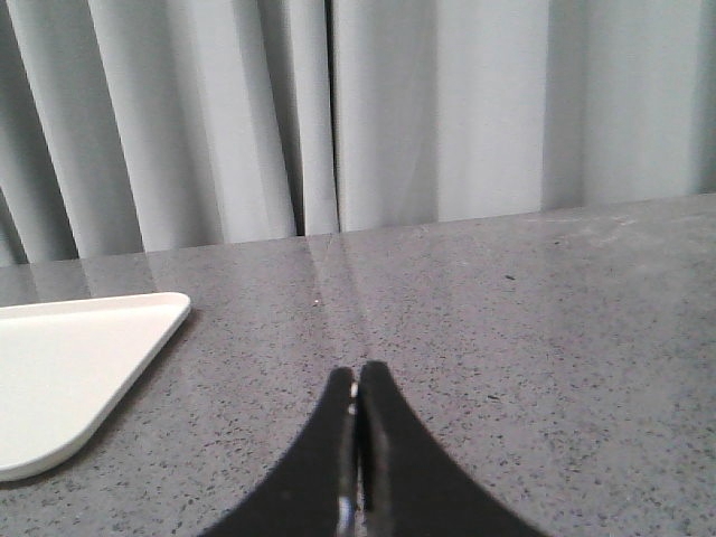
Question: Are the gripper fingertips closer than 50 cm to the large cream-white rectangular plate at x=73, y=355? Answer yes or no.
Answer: Yes.

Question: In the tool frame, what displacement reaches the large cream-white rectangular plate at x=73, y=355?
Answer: Left by 21.4 cm; down by 14.3 cm; forward by 26.1 cm.

